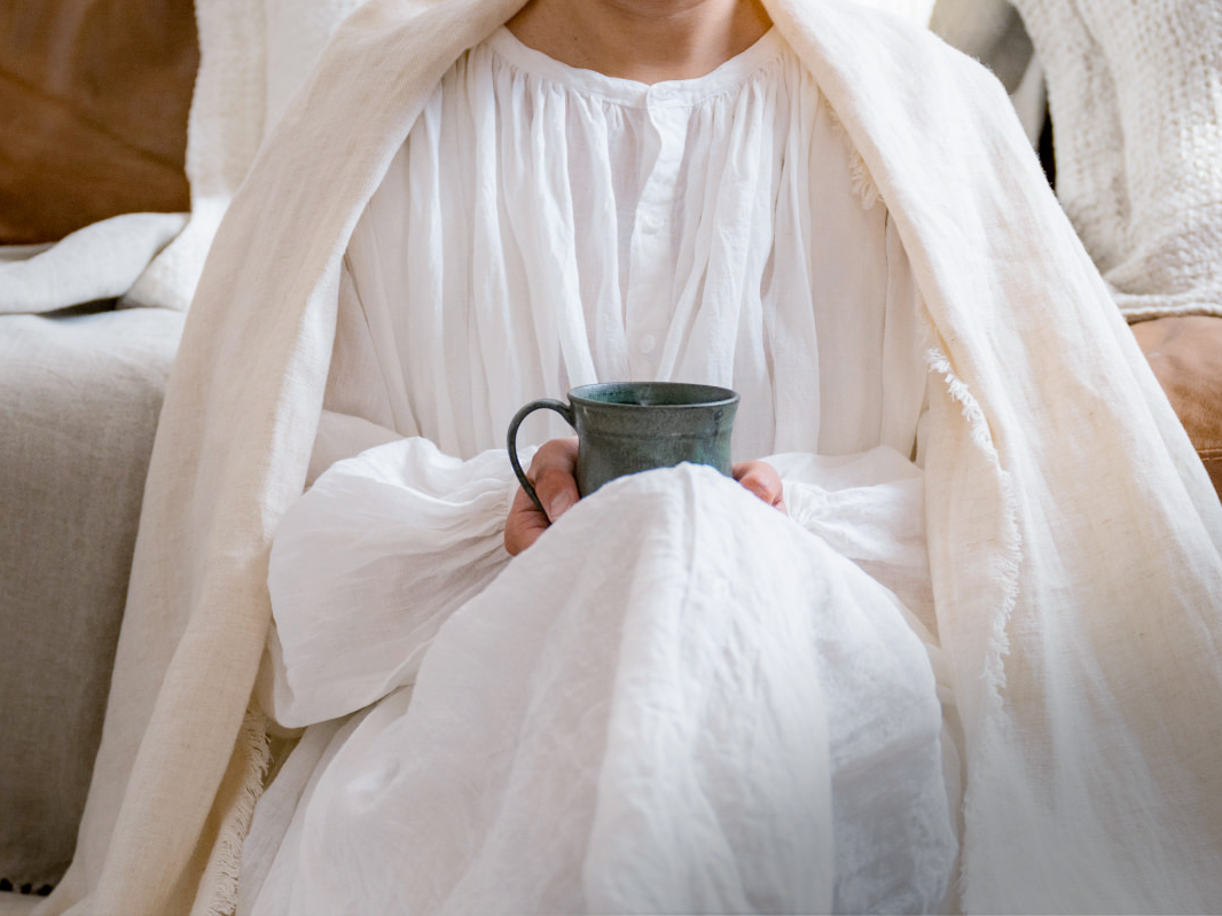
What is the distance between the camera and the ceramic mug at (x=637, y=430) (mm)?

799

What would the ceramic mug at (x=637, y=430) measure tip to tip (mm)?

120

